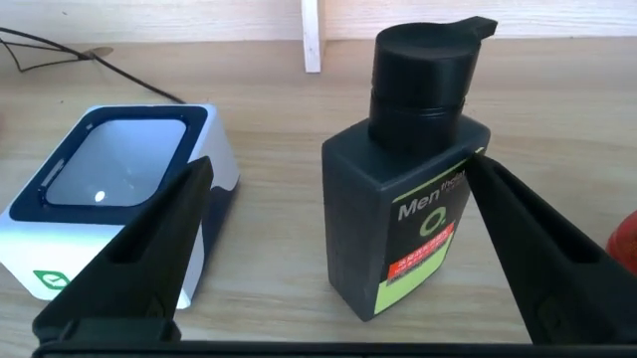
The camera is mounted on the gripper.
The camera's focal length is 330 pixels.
closest to lens, the black pump bottle at pixel column 408, row 208 or the spot at pixel column 128, row 53:
black pump bottle at pixel column 408, row 208
which nearer the spot at pixel column 597, row 220 or the spot at pixel column 615, row 163:
spot at pixel column 597, row 220
est. distance the spot at pixel column 573, row 16 to the black pump bottle at pixel column 408, row 208 (cm):
41
measured depth of the spot at pixel column 573, row 16 (cm):
37
Euclidean distance the spot at pixel column 615, row 163 to the spot at pixel column 163, row 101 (cm):
40
depth to the spot at pixel column 315, row 283 (cm):
18
distance between the spot at pixel column 318, row 169 and the spot at pixel column 597, row 220 (cm):
18
